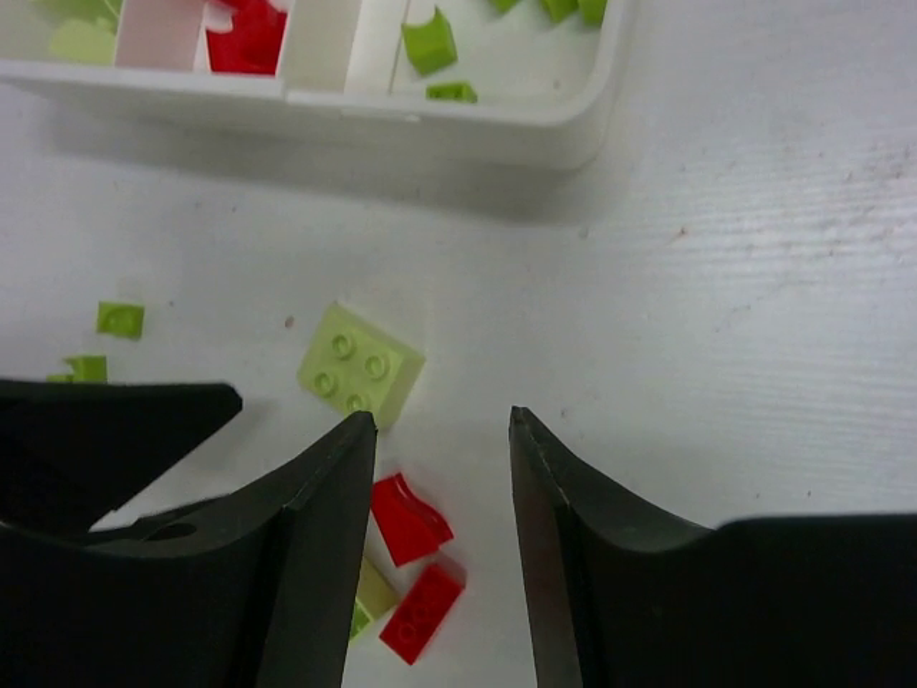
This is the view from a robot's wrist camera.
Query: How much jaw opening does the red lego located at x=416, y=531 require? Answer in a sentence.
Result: Width-wise, the red lego located at x=416, y=531 comes in at 0.8 in.
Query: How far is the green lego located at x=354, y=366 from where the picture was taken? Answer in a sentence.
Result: From the look of it, the green lego located at x=354, y=366 is 8.3 in from the camera.
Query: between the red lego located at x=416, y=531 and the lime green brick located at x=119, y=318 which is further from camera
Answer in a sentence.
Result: Between the lime green brick located at x=119, y=318 and the red lego located at x=416, y=531, the one that lies farther from the camera is the lime green brick.
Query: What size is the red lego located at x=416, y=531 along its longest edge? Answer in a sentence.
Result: Measured along its longest side, the red lego located at x=416, y=531 is about 1.3 in.
